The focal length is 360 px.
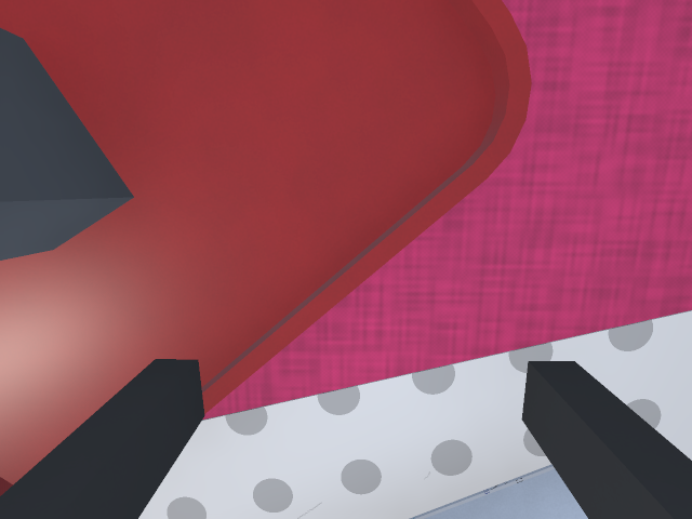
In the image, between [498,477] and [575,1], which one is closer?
[575,1]

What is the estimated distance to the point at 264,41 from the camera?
0.110m

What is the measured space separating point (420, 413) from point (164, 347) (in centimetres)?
9.8

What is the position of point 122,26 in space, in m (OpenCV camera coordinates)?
(-0.068, -0.071, 0.109)

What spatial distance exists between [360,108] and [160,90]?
63 mm

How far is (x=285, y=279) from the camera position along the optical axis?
0.408 feet

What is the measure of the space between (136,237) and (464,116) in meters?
0.116

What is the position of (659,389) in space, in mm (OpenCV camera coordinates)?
(119, 49, 136)

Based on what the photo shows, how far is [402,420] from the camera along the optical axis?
0.453 feet

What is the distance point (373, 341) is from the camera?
133 mm

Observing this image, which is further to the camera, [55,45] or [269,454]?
[269,454]

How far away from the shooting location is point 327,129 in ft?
0.377

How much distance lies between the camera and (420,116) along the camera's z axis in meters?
0.114

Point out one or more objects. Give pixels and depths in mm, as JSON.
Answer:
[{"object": "tray", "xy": [240, 181], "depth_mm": 118}]

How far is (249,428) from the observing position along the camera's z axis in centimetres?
13.9

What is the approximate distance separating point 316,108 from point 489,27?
5.4 centimetres

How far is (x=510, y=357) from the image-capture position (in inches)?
5.24
